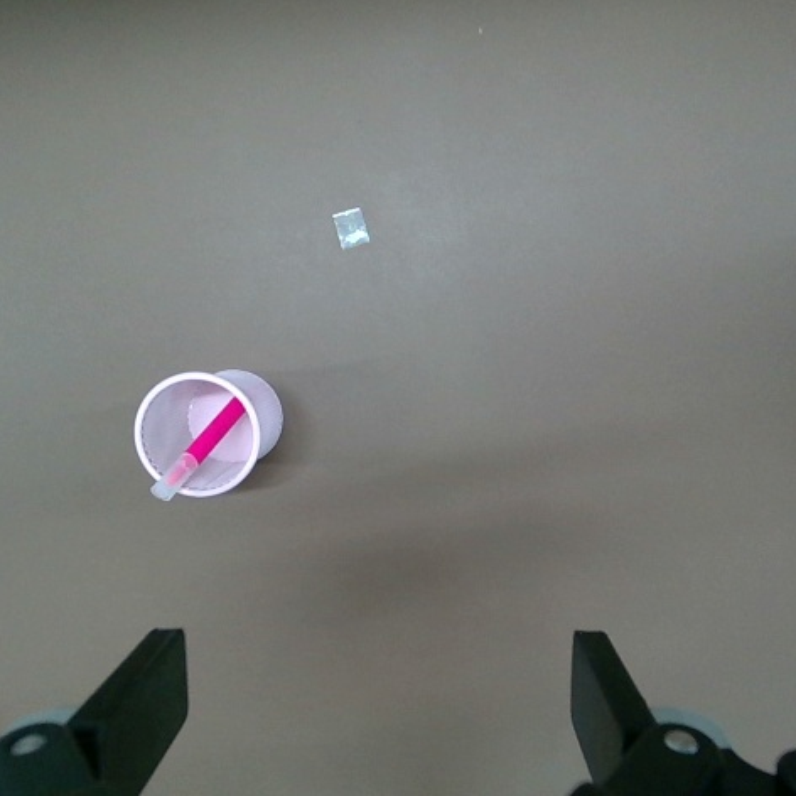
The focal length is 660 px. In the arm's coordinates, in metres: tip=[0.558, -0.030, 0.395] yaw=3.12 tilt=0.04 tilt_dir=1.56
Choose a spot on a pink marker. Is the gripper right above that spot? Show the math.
Pink marker: pixel (209, 437)
Spot straight below the gripper: (411, 410)
Error right in the picture ≈ -0.153 m
Error up in the picture ≈ -0.009 m
Picture right, in the arm's axes = (cos(yaw), sin(yaw)) = (cos(3.12), sin(3.12)) = (-1.000, 0.022)
Picture up, in the arm's axes = (-sin(yaw), cos(yaw)) = (-0.022, -1.000)
Move = error right × picture right + error up × picture up = -0.153 × (-1.000, 0.022) + (-0.009) × (-0.022, -1.000) = (0.153, 0.006) m
Goal = tip + move = (0.558, -0.030) + (0.153, 0.006) = (0.711, -0.024) m
Distance to move = √(0.153² + 0.006²) = 0.153 m
Lined up (within 0.02 m)? 0.153 ≥ 0.02, so no
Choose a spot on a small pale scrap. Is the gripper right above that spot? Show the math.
Small pale scrap: pixel (348, 221)
Spot straight below the gripper: (411, 410)
Error right in the picture ≈ -0.050 m
Error up in the picture ≈ 0.158 m
Picture right, in the arm's axes = (cos(yaw), sin(yaw)) = (cos(3.12), sin(3.12)) = (-1.000, 0.022)
Picture up, in the arm's axes = (-sin(yaw), cos(yaw)) = (-0.022, -1.000)
Move = error right × picture right + error up × picture up = -0.050 × (-1.000, 0.022) + 0.158 × (-0.022, -1.000) = (0.047, -0.159) m
Goal = tip + move = (0.558, -0.030) + (0.047, -0.159) = (0.605, -0.189) m
Distance to move = √(0.047² + (-0.159)²) = 0.166 m
Lined up (within 0.02 m)? 0.166 ≥ 0.02, so no
